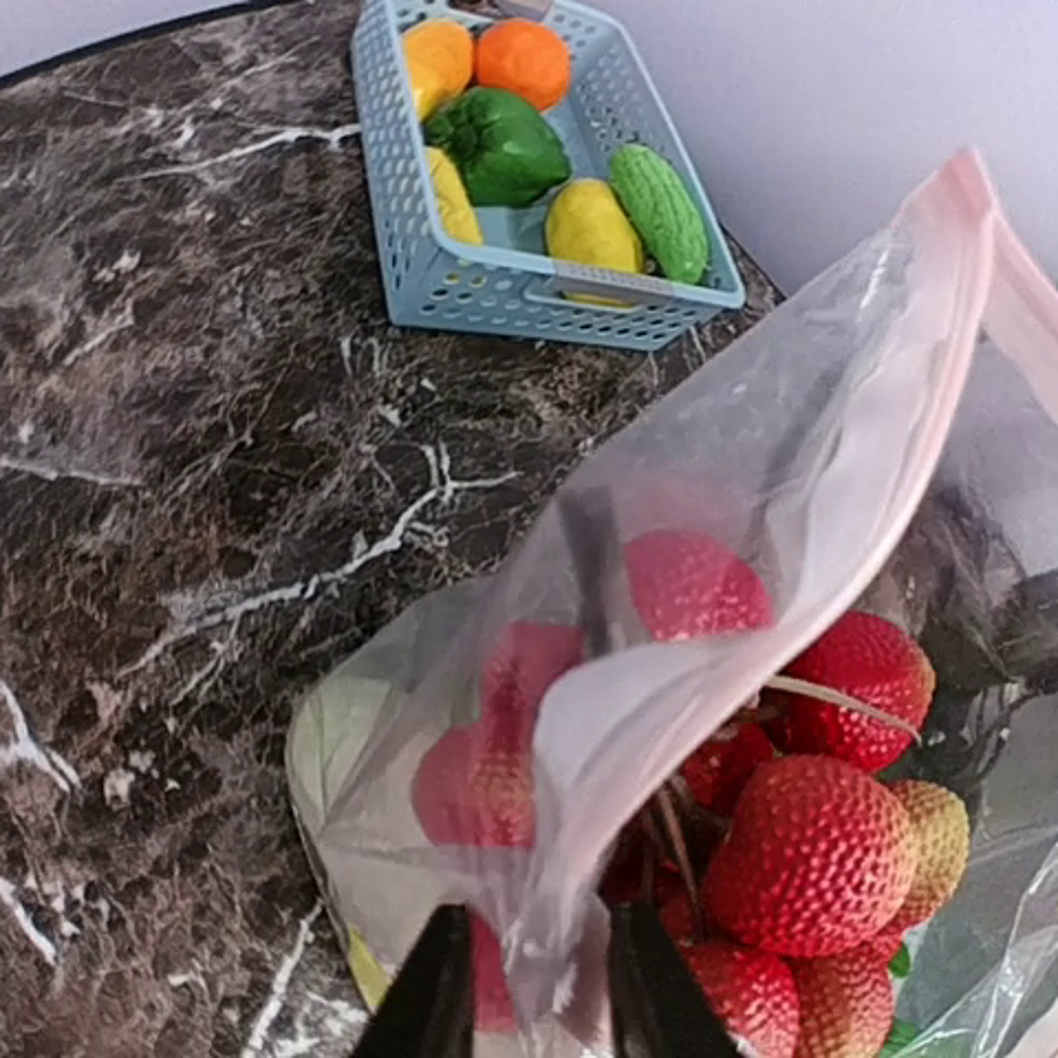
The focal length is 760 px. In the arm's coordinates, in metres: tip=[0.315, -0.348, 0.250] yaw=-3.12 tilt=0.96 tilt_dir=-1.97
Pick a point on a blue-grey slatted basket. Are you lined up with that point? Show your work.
Blue-grey slatted basket: at (497, 287)
Spot straight below the gripper: (256, 868)
Offset right in the image ~ 0.079 m
Offset up in the image ~ 0.284 m
Image right, in the arm's axes = (cos(yaw), sin(yaw)) = (cos(-3.12), sin(-3.12)) = (-1.000, -0.022)
Image up, in the arm's axes = (-sin(yaw), cos(yaw)) = (0.022, -1.000)
Move = offset right * image right + offset up * image up = 0.079 * (-1.000, -0.022) + 0.284 * (0.022, -1.000) = (-0.073, -0.286) m
New position = tip + move = (0.315, -0.348) + (-0.073, -0.286) = (0.242, -0.634) m
Length of the move = sqrt((-0.073)**2 + (-0.286)**2) = 0.295 m
Lined up (within 0.02 m)? 0.295 >= 0.02, so no
